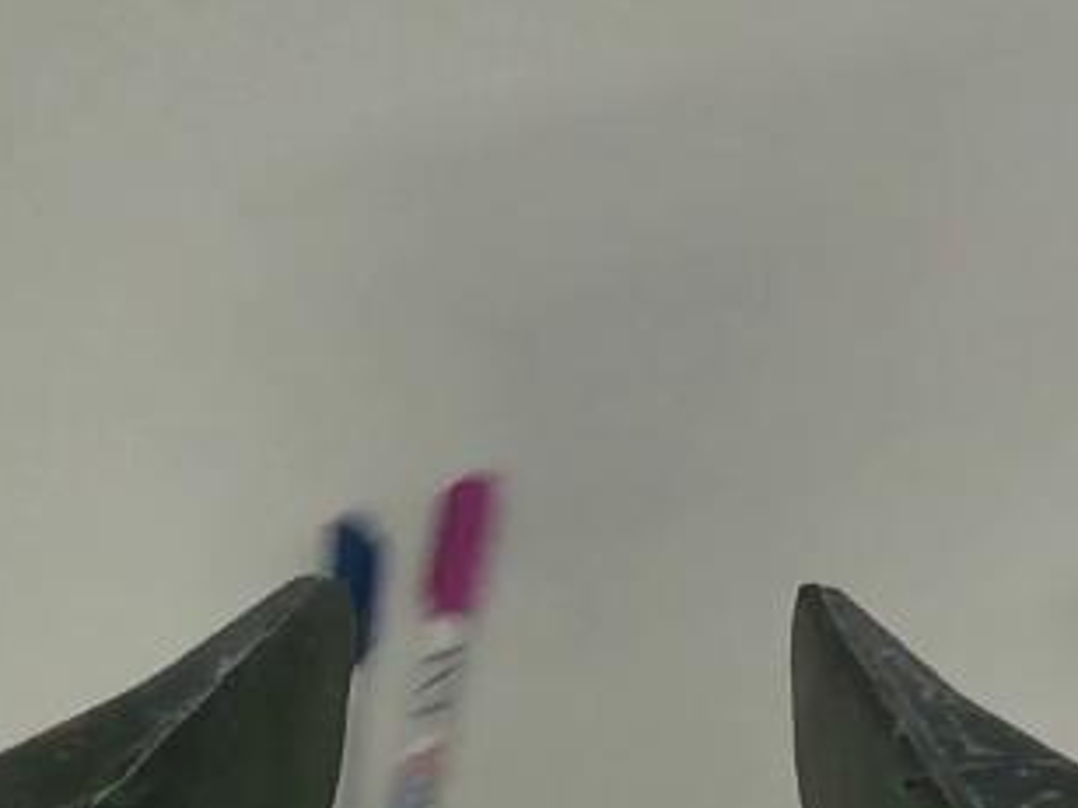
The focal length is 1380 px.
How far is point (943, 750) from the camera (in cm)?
9.6
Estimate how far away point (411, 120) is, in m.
0.432
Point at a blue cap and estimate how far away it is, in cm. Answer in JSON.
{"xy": [355, 547], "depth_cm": 36.7}
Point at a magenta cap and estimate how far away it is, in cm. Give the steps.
Pixel: (463, 519)
Opposite edges: (448, 615), (471, 477)
Apparent size = sqrt((471 - 448)^2 + (615 - 477)^2) = 140 px
Real size ≈ 3.9 cm
Depth = focal length * real size / apparent size = 1380 * 3.9 / 140 = 38.4 cm
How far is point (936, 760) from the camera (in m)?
0.094
